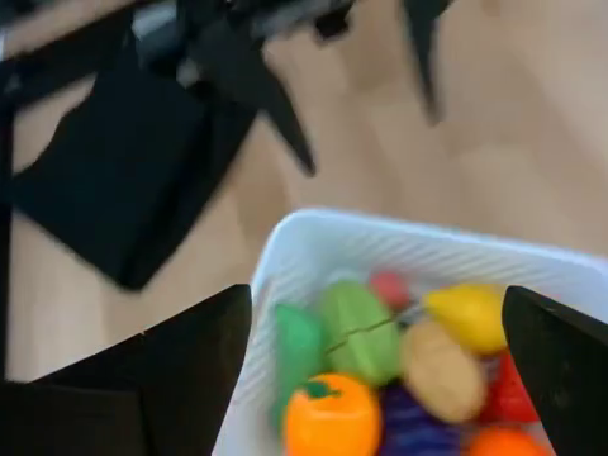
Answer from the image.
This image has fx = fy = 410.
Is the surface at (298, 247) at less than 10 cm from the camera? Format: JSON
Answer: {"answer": false}
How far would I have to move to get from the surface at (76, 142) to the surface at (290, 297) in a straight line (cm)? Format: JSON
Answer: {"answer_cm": 31.0}
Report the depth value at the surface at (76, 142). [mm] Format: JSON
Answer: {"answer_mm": 435}
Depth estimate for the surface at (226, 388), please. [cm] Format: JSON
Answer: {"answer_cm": 9.0}
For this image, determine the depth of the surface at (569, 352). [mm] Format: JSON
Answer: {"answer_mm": 74}
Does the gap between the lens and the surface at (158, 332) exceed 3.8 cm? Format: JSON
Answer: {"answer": true}
